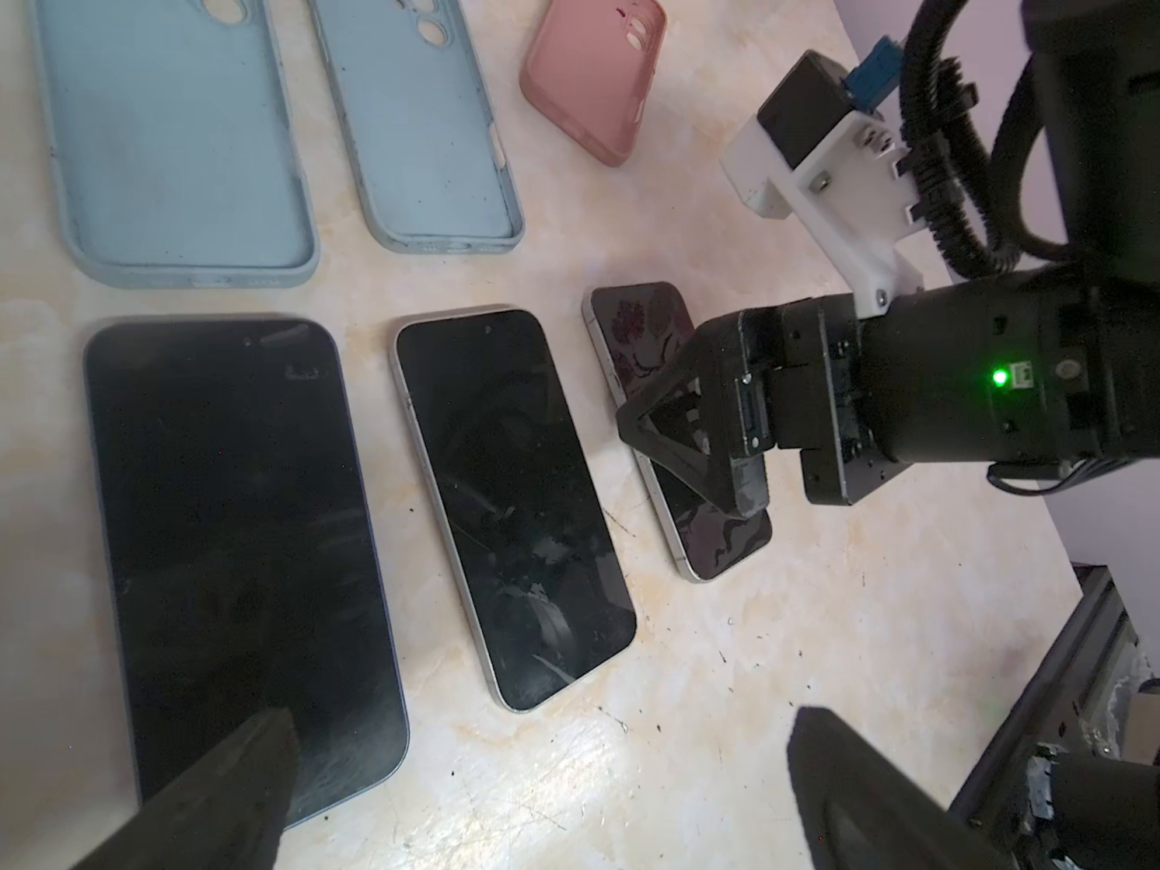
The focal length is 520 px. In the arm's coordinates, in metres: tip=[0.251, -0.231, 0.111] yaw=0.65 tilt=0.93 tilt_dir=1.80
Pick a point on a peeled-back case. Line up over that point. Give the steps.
Peeled-back case: pixel (182, 196)
Going straight down, the gripper lands at: (400, 704)
Gap right in the image ≈ -0.091 m
Gap up in the image ≈ 0.157 m
Image right, in the arm's axes = (cos(yaw), sin(yaw)) = (cos(0.65), sin(0.65)) = (0.796, 0.605)
Image up, in the arm's axes = (-sin(yaw), cos(yaw)) = (-0.605, 0.796)
Move = gap right · image right + gap up · image up = -0.091 · (0.796, 0.605) + 0.157 · (-0.605, 0.796) = (-0.167, 0.070) m
Target = tip + move = (0.251, -0.231) + (-0.167, 0.070) = (0.084, -0.161) m
Length of the move = √((-0.167)² + 0.070²) = 0.181 m
Already lined up (within 0.02 m)? 0.181 ≥ 0.02, so no
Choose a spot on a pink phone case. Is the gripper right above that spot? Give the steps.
Pink phone case: pixel (591, 60)
Going straight down, the gripper lands at: (400, 704)
Gap right in the image ≈ 0.089 m
Gap up in the image ≈ 0.335 m
Image right, in the arm's axes = (cos(yaw), sin(yaw)) = (cos(0.65), sin(0.65)) = (0.796, 0.605)
Image up, in the arm's axes = (-sin(yaw), cos(yaw)) = (-0.605, 0.796)
Move = gap right · image right + gap up · image up = 0.089 · (0.796, 0.605) + 0.335 · (-0.605, 0.796) = (-0.132, 0.321) m
Target = tip + move = (0.251, -0.231) + (-0.132, 0.321) = (0.119, 0.090) m
Length of the move = √((-0.132)² + 0.321²) = 0.347 m
Lined up (within 0.02 m)? 0.347 ≥ 0.02, so no
